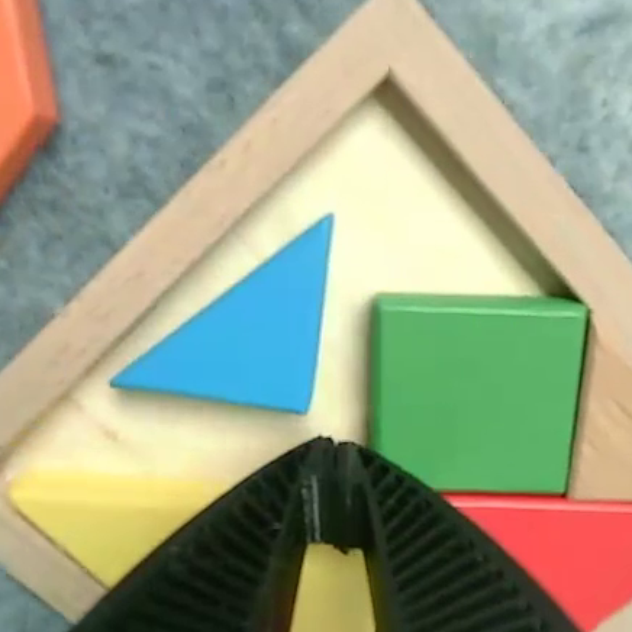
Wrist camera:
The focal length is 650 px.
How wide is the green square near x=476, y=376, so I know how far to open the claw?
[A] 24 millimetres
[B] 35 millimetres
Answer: B
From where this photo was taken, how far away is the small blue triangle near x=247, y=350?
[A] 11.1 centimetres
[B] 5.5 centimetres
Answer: A
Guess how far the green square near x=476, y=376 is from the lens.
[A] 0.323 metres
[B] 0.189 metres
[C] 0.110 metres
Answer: C
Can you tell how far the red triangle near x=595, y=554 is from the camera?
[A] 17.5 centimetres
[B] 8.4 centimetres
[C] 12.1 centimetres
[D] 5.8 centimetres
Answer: C
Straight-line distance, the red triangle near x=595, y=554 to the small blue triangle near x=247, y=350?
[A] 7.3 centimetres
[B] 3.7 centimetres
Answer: A
